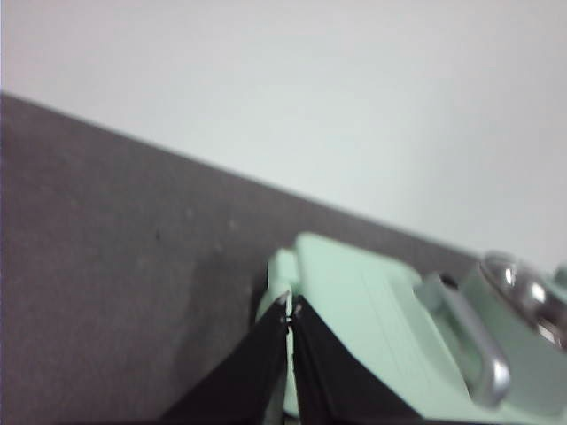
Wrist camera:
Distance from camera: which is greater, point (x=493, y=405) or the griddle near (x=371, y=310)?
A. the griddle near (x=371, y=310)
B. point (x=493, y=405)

A

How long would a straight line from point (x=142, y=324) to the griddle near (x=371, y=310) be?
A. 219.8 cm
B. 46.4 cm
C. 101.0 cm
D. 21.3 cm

D

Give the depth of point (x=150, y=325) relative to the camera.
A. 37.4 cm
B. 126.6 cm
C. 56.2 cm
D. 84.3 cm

A

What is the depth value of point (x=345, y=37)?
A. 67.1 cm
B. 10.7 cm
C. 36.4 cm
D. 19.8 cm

A

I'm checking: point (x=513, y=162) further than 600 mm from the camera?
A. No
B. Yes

B

